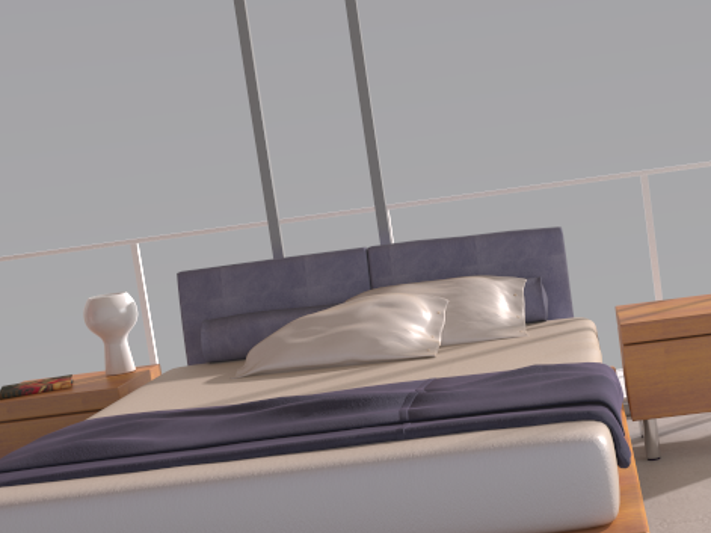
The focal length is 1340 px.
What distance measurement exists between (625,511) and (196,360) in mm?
2746

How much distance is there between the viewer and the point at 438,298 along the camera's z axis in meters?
5.34

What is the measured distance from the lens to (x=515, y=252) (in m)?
5.64

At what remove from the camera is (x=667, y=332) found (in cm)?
509

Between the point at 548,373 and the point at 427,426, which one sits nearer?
the point at 427,426

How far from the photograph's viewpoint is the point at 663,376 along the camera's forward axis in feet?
16.8

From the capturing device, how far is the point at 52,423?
551 cm

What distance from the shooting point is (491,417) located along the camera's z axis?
3.60 meters

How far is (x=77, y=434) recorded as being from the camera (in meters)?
4.28

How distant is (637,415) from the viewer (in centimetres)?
514

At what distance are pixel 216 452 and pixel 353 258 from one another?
2.13m

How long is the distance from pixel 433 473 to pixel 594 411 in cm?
48

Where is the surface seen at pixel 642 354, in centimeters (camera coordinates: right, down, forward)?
(111, 34, 511)

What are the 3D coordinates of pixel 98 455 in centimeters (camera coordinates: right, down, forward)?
(-73, 55, 393)

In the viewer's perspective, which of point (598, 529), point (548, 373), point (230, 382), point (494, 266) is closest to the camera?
point (598, 529)

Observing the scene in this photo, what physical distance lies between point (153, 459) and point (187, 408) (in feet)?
2.93

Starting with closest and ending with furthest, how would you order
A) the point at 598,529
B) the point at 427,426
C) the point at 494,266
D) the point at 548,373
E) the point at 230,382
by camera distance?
the point at 598,529 → the point at 427,426 → the point at 548,373 → the point at 230,382 → the point at 494,266

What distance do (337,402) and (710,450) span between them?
195 centimetres

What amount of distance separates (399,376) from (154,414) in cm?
84

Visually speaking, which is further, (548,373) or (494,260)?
(494,260)

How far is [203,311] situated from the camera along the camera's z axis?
231 inches

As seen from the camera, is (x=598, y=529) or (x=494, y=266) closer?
(x=598, y=529)

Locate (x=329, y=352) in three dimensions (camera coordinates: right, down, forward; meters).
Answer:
(-0.09, 0.33, 5.08)
